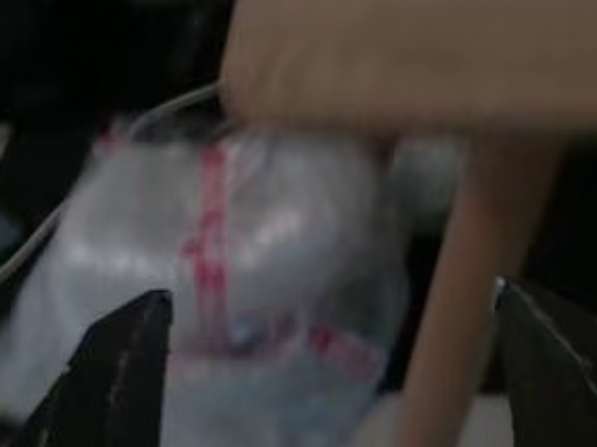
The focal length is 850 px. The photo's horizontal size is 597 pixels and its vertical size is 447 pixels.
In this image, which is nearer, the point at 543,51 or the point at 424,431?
the point at 543,51

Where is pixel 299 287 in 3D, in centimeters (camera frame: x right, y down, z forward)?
(0.1, 6.1, 82.8)

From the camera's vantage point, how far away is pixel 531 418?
0.327 feet

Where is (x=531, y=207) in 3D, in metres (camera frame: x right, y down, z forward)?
(0.107, -0.008, 0.397)

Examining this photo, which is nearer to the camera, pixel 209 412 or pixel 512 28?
pixel 512 28

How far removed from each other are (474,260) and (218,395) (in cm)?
48.5

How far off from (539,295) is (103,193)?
2.660 ft

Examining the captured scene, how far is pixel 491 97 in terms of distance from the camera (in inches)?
9.67

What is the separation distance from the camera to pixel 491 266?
41.9 cm

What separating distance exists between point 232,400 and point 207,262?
146 millimetres

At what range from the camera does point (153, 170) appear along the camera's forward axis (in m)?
0.93

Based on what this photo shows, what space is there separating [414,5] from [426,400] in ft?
0.88

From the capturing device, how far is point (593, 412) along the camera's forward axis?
0.08 metres

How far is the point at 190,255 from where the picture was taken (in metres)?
0.82

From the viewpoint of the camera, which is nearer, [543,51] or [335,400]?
[543,51]

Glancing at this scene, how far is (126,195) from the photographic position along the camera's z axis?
88.4 centimetres

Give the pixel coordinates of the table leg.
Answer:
(439, 374)

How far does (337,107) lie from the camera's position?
10.19 inches
